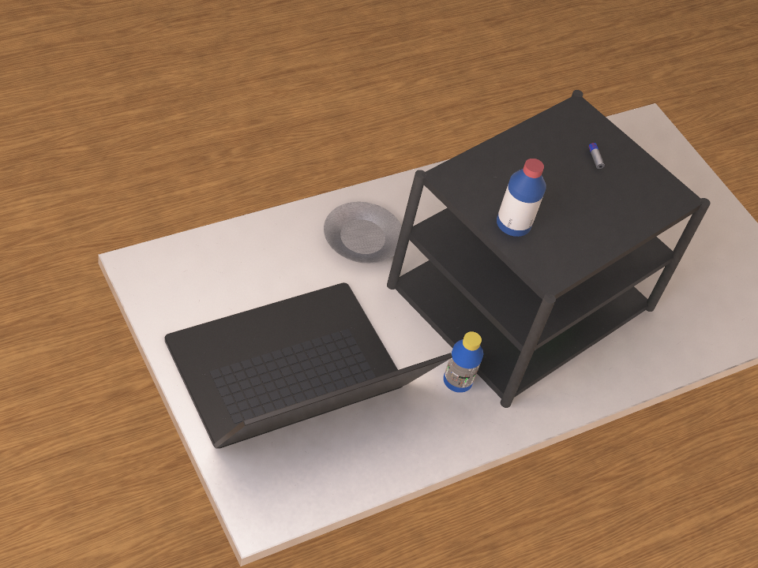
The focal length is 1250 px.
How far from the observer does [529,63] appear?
165.06 inches

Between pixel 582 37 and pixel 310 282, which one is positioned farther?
pixel 582 37

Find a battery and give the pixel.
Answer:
[596,155]

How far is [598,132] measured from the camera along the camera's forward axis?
2.212m

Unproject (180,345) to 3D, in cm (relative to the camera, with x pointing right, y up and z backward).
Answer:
(-33.9, -10.6, -213.9)

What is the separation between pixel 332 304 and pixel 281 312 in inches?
3.75

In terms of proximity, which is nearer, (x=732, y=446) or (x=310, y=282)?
(x=310, y=282)

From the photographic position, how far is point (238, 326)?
2184 mm

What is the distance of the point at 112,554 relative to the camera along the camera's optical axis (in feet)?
9.427

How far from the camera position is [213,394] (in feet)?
6.850

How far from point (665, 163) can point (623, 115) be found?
6.03 inches

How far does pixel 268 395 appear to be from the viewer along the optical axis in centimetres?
210.4

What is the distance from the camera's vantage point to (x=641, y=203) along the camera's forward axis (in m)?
2.117

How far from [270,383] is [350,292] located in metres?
0.253

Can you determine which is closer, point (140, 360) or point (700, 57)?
point (140, 360)

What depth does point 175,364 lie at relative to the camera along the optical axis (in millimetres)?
2125

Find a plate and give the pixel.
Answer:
(362, 232)

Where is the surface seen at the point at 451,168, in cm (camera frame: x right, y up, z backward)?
(12.1, 19.4, -209.9)

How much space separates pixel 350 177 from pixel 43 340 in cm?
104.5
